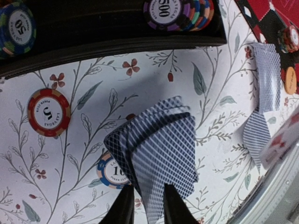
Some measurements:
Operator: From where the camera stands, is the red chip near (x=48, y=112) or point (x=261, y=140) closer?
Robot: red chip near (x=48, y=112)
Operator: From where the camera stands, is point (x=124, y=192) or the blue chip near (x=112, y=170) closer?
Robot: point (x=124, y=192)
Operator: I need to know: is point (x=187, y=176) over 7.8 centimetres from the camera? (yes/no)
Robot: yes
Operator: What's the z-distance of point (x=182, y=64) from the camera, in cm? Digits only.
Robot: 14.0
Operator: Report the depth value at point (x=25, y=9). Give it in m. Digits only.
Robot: 0.076
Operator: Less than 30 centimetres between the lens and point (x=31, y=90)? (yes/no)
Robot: yes
